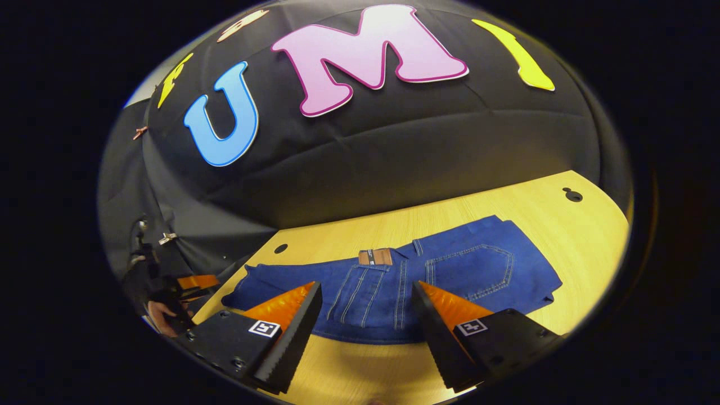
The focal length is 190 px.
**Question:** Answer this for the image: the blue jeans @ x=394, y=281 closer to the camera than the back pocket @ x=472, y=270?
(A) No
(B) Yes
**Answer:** (A) No

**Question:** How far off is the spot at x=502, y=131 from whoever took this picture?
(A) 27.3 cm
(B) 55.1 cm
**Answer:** (A) 27.3 cm

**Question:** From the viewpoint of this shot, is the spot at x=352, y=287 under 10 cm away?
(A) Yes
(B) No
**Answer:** (B) No

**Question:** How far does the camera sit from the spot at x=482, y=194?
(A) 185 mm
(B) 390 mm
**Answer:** (B) 390 mm

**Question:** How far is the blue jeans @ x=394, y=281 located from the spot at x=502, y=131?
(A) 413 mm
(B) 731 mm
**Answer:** (A) 413 mm

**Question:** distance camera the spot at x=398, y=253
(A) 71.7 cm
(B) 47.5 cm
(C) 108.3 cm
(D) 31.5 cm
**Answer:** (D) 31.5 cm

